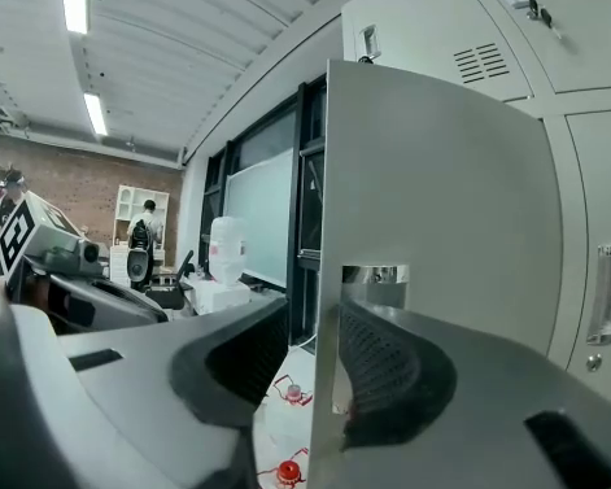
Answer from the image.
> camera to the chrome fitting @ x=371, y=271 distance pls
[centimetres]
11.6 cm
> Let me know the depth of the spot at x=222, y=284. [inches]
51.9 in
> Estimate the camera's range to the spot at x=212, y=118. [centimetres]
233.9 cm
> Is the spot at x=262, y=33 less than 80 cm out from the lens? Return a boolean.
False
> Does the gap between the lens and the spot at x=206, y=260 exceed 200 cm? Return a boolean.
True
